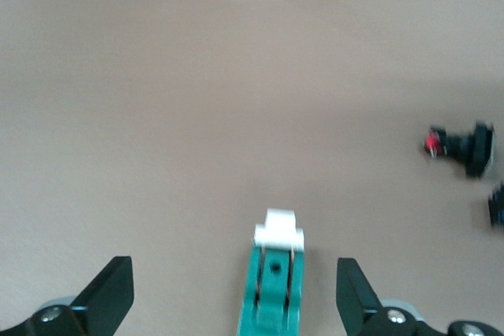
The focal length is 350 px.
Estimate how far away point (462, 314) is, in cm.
27.6
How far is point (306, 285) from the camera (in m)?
0.291
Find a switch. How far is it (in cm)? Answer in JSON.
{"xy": [272, 305], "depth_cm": 24.4}
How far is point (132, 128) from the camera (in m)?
0.397
